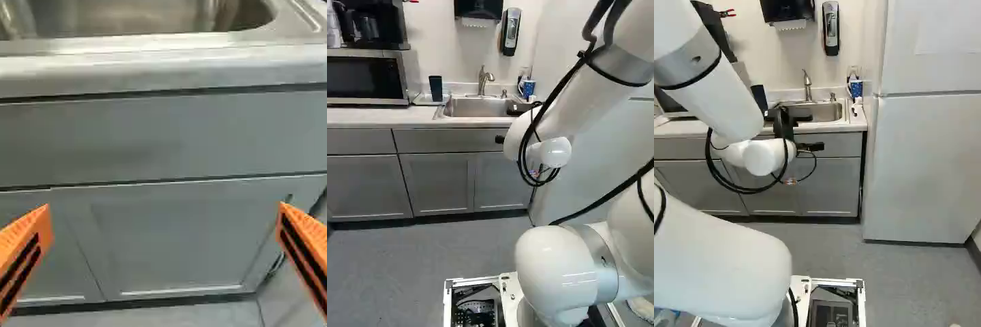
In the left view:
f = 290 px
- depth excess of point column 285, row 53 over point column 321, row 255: 16.7 cm
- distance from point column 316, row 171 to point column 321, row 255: 35.9 cm
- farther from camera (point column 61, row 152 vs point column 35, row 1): Point column 35, row 1
